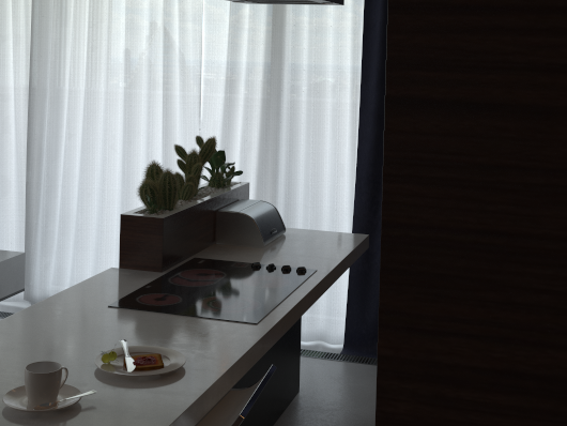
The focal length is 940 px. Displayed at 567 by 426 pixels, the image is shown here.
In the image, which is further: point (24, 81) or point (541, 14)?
point (24, 81)

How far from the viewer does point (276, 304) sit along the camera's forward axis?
3.20 m

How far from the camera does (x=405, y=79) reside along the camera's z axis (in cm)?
99

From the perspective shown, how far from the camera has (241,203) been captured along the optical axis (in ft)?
14.0

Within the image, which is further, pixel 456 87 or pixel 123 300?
pixel 123 300

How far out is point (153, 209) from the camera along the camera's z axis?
144 inches

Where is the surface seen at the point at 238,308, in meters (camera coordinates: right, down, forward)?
(-0.15, 0.30, 3.14)

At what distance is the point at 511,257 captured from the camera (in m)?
0.99

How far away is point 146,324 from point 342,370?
7.09 ft

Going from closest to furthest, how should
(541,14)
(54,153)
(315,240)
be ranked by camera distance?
(541,14)
(315,240)
(54,153)

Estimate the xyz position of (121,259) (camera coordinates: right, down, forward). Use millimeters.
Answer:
(-612, 172, 3633)

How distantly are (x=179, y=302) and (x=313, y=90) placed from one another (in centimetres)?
217

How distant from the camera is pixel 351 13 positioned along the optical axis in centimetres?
502

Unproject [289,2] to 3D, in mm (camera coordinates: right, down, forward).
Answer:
(26, -894, 3970)

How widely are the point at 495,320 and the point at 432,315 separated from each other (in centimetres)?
6

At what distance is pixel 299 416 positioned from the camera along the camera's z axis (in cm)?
433

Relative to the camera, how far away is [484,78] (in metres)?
0.97

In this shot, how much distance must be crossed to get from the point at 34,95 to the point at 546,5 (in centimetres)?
499

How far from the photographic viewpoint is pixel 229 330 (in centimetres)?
292

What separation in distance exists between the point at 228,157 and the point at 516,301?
435cm

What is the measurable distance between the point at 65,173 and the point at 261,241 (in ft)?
6.49

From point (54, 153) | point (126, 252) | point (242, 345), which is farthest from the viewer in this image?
point (54, 153)

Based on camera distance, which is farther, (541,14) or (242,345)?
(242,345)
